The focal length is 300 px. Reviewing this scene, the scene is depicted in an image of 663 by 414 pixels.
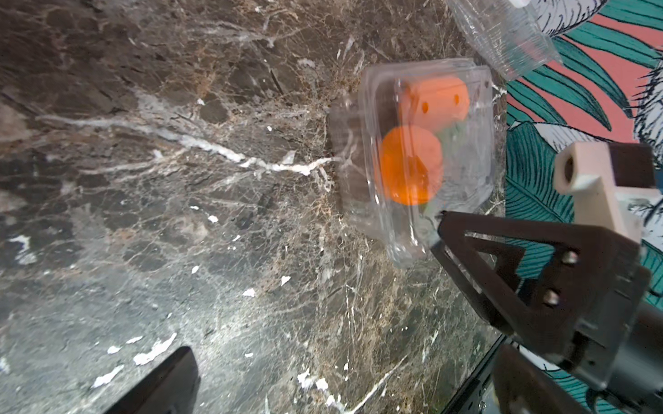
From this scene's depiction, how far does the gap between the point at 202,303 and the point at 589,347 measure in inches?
7.89

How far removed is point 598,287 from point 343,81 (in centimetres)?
20.5

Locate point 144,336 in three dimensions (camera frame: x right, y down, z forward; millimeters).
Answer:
(-99, 64, 169)

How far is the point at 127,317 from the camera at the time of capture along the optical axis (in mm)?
163

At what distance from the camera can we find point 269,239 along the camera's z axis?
214 mm

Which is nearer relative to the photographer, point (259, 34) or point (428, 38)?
point (259, 34)

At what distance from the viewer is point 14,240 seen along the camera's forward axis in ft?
0.43

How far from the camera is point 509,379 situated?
0.291 feet

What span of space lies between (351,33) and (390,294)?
0.775 feet

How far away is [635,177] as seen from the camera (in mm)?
172

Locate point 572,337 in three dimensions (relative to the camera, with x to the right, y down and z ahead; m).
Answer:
(0.113, 0.057, 0.142)

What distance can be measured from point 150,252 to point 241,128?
3.28 inches

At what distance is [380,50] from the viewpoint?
0.895ft

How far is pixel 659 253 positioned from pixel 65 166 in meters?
0.70

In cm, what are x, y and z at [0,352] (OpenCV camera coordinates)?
(-13.7, 5.6, 13.4)

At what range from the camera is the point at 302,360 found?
246mm

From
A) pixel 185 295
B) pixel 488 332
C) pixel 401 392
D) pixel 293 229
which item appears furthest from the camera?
pixel 488 332

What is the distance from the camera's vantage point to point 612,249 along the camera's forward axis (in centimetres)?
13.3

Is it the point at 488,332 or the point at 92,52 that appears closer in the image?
the point at 92,52

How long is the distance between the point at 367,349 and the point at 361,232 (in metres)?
0.11

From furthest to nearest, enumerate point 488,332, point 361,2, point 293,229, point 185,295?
point 488,332 > point 361,2 > point 293,229 > point 185,295

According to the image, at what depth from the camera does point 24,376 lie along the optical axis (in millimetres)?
140

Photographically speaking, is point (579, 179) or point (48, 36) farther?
point (579, 179)
